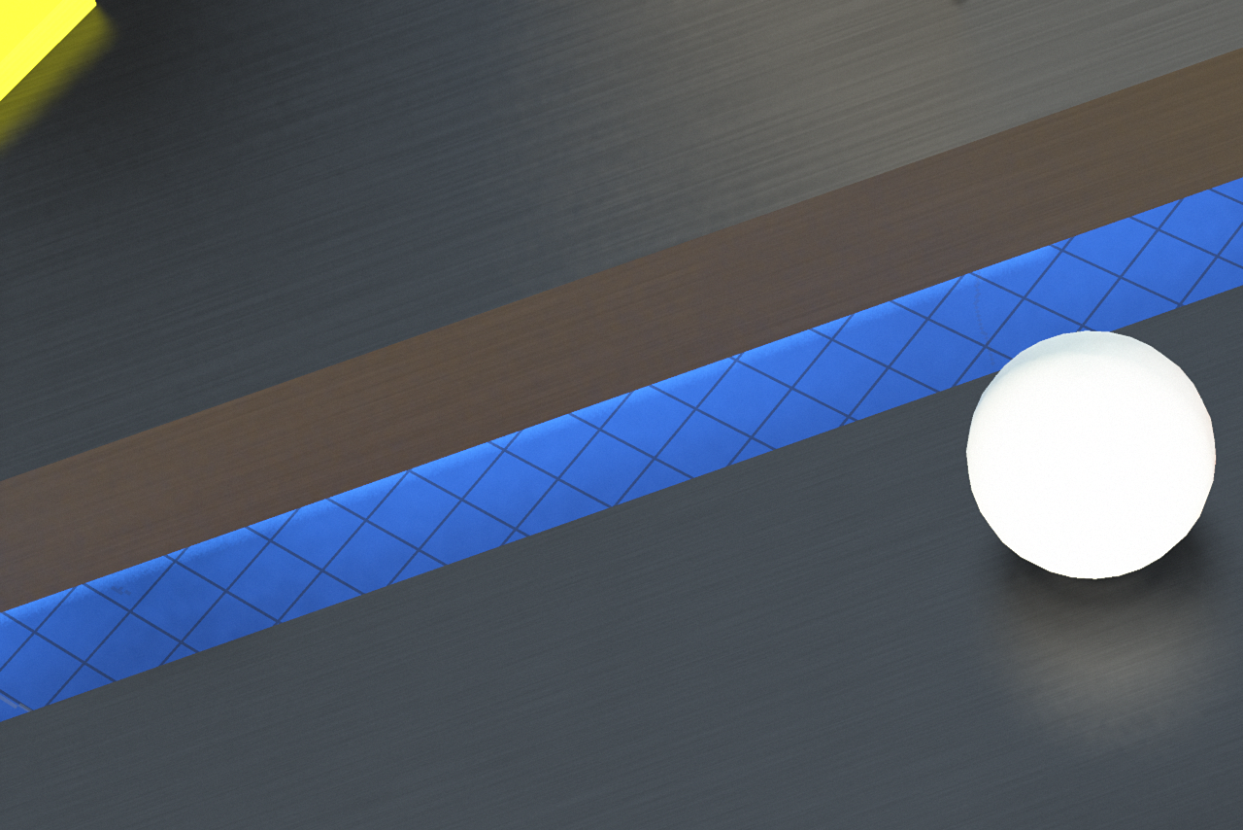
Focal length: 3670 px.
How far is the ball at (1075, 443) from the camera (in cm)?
62.7
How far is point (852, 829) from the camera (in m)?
0.627
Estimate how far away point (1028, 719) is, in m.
0.634
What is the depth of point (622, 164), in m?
0.313
